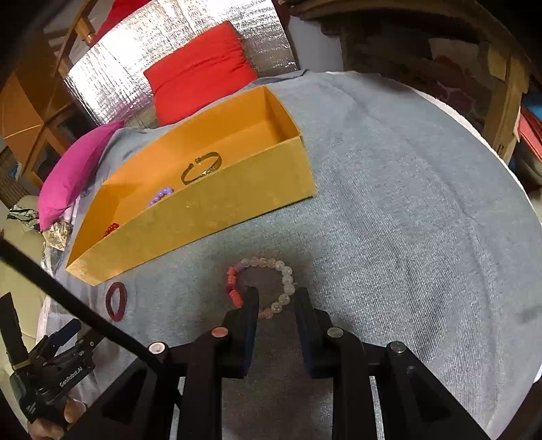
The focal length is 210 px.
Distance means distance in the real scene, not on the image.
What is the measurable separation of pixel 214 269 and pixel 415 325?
164 millimetres

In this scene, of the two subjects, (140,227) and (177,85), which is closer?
(140,227)

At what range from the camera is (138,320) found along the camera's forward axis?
0.173 meters

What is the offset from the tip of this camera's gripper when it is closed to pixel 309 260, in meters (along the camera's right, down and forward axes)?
(0.025, -0.021, 0.025)

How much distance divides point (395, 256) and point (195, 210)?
0.162 meters

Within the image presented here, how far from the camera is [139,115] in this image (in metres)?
0.717

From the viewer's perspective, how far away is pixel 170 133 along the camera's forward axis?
0.897ft

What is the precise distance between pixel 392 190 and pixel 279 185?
0.101m

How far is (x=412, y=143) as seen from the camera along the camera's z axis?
181 mm

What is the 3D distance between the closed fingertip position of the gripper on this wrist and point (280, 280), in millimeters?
24

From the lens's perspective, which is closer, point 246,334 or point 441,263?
point 246,334

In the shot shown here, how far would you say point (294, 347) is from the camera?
0.124 meters

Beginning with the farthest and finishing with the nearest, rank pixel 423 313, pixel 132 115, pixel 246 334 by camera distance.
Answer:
pixel 132 115
pixel 423 313
pixel 246 334

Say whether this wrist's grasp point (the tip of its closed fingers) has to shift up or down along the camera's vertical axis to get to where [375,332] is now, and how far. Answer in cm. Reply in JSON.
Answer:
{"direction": "down", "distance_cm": 2.4}

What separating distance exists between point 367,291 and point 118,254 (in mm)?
250

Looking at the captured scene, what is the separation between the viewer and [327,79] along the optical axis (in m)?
0.328

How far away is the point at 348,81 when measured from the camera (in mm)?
305

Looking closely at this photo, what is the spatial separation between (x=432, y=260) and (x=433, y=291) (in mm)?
24

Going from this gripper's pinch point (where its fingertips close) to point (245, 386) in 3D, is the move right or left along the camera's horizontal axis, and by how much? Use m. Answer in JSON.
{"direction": "left", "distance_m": 0.021}

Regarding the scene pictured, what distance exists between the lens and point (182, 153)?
0.306 metres

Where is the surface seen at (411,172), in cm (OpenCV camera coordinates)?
(13.3, -6.4, 16.3)

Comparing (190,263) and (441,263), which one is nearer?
(441,263)

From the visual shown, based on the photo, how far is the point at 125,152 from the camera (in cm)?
46.1

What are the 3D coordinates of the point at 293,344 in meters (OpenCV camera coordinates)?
(0.013, 0.070, 0.125)

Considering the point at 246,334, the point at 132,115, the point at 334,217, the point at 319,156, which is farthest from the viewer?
the point at 132,115

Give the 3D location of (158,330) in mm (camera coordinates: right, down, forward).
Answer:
(-109, 86, 160)
